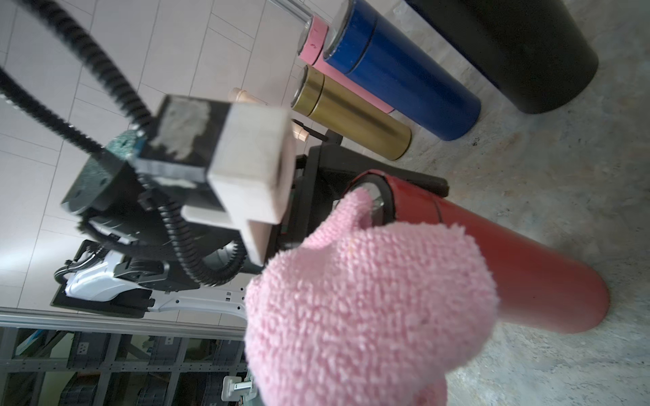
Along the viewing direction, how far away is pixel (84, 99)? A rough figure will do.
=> Around 60 centimetres.
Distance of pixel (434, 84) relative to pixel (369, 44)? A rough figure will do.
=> Estimated: 10 centimetres.
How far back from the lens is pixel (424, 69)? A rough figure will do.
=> That's 28 centimetres.
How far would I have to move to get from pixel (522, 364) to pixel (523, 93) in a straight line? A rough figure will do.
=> It comes to 26 centimetres.
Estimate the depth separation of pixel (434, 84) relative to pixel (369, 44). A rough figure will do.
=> 4 centimetres.
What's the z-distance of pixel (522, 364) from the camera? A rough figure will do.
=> Its depth is about 22 centimetres.
